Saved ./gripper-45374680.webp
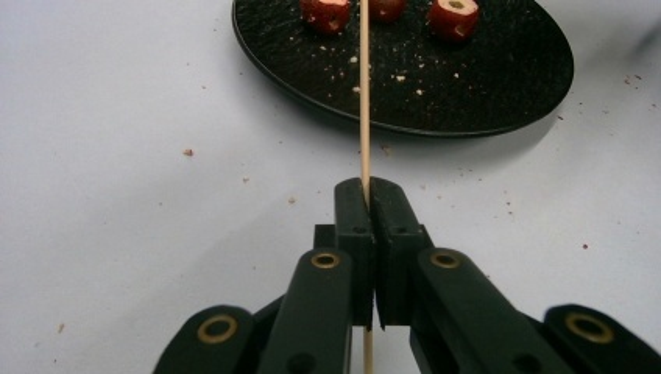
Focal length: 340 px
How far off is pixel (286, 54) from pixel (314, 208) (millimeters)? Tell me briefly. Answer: About 90 mm, straight-line.
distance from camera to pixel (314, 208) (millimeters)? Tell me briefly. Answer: 152 mm.
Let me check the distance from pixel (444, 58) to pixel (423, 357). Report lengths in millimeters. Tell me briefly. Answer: ~191 mm
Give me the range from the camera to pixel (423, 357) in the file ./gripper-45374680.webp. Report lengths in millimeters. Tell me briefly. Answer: I'd estimate 70 mm.
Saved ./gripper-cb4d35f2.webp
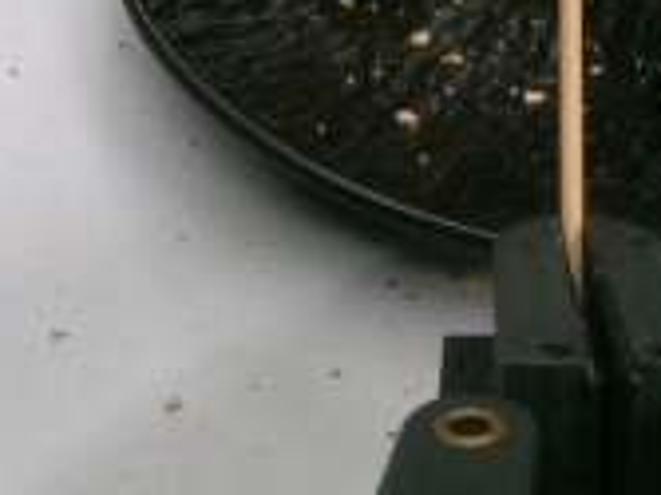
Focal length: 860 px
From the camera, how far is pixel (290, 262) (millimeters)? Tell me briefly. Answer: Looks like 167 mm.
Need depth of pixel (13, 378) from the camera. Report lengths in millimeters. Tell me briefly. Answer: Around 150 mm.
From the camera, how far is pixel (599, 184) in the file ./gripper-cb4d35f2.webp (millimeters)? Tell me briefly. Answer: That's 164 mm.
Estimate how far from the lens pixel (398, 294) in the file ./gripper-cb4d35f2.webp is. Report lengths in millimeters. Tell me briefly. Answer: Looks like 163 mm.
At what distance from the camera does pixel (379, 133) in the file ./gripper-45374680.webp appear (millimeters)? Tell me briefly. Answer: I'd say 182 mm.
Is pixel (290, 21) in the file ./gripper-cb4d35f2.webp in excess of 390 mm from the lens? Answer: no
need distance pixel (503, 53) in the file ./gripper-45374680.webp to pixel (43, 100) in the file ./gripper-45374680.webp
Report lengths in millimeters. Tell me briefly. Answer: Somewhere around 266 mm.
